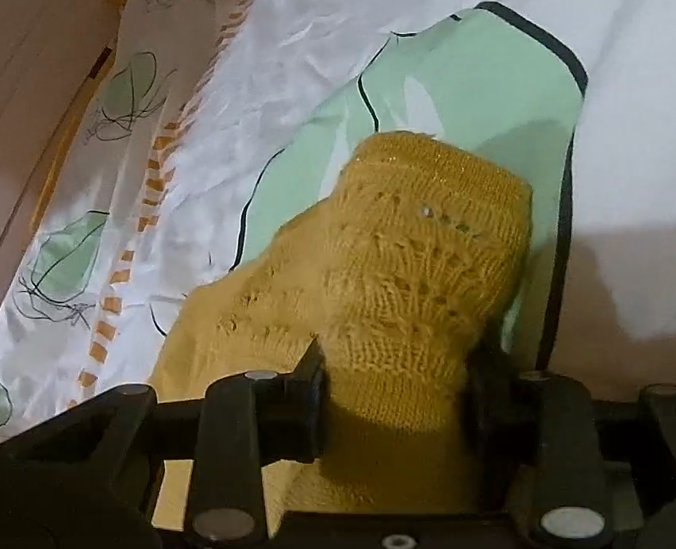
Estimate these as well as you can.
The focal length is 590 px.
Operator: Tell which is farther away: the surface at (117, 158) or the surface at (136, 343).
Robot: the surface at (117, 158)
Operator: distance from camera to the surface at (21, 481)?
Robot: 6.4 cm
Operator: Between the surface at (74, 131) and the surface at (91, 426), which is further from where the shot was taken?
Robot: the surface at (74, 131)
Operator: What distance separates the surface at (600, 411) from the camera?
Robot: 8.5 cm
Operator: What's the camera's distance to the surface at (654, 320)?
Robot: 9.1 cm
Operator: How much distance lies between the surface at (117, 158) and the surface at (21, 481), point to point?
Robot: 70.2 cm
